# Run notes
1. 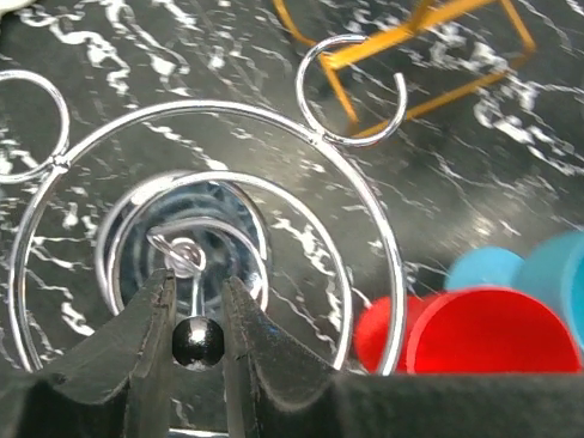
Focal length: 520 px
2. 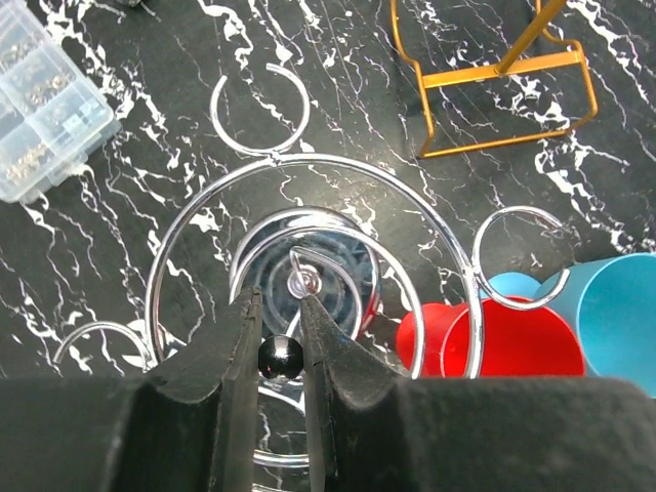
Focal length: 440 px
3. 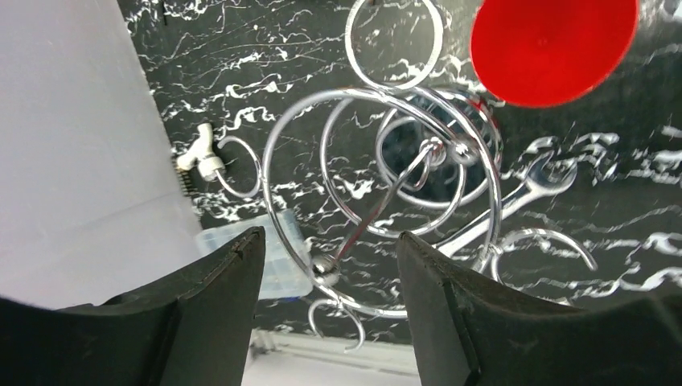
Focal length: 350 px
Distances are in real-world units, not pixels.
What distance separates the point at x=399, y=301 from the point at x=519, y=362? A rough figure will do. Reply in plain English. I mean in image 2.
It's about 14 cm.
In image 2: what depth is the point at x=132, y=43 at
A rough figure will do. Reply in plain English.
That's 45 cm.
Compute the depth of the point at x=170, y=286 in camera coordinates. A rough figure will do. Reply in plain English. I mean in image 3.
The point at x=170, y=286 sits about 8 cm away.
